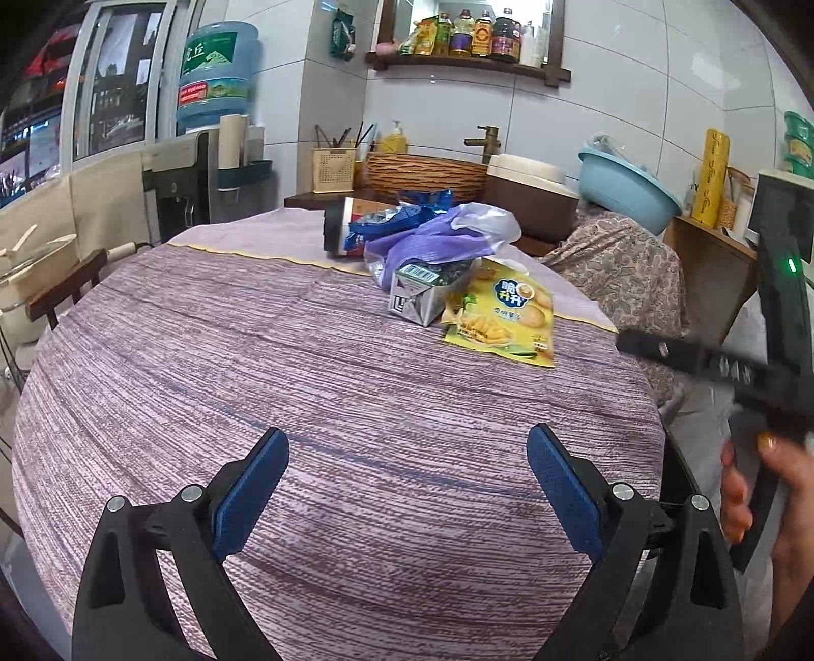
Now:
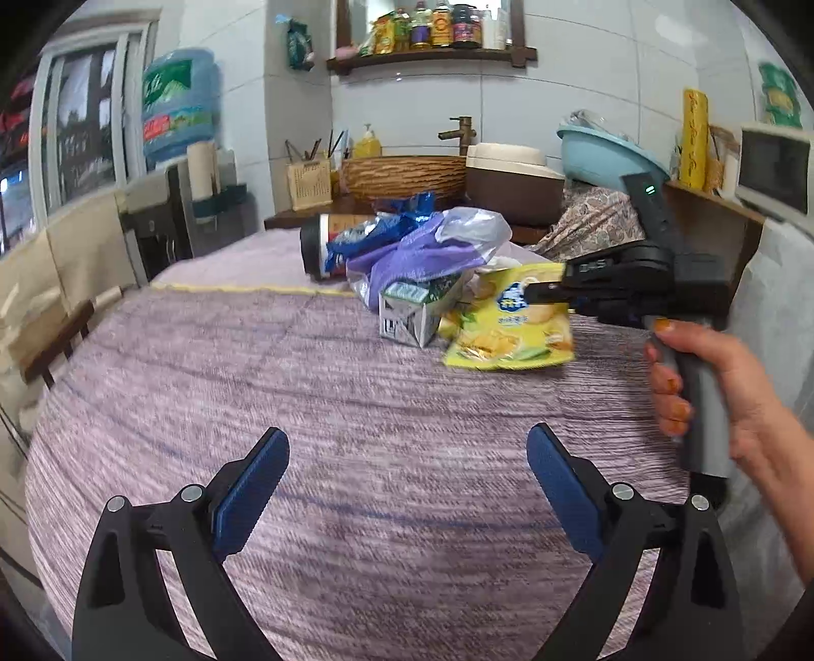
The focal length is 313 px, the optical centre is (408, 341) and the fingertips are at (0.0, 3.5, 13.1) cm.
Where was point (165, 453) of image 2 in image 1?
[170, 389]
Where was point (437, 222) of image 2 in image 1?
[453, 214]
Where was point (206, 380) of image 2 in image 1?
[219, 329]
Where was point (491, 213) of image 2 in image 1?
[503, 211]
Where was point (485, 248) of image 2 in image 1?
[495, 240]
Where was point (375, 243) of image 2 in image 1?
[394, 228]
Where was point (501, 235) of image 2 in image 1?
[511, 232]
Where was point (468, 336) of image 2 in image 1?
[469, 317]
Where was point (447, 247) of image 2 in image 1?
[460, 235]
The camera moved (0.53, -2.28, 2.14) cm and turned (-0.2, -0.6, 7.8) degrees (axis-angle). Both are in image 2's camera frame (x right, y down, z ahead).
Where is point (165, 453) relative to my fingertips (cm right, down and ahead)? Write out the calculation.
In image 1: (170, 389)
Lens distortion: too large to triangulate
Depth ≈ 17.0 cm
Right of the camera ≈ -18.2 cm
Down from the camera ≈ 8.4 cm
Offset = (right, down, depth) - fingertips = (-18.2, 8.4, 17.0) - (0.0, 3.5, 13.1) = (-18.2, 4.9, 3.9) cm
If I closed now, would that point be between the fingertips? no
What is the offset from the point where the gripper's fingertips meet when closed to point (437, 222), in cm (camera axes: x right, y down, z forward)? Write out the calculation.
In image 1: (453, 214)
Lens distortion: too large to triangulate
Depth ≈ 24.6 cm
Right of the camera ≈ 2.4 cm
Down from the camera ≈ -9.9 cm
Offset = (right, down, depth) - fingertips = (2.4, -9.9, 24.6) - (0.0, 3.5, 13.1) = (2.4, -13.4, 11.5) cm
If I closed now, would that point be between the fingertips? no
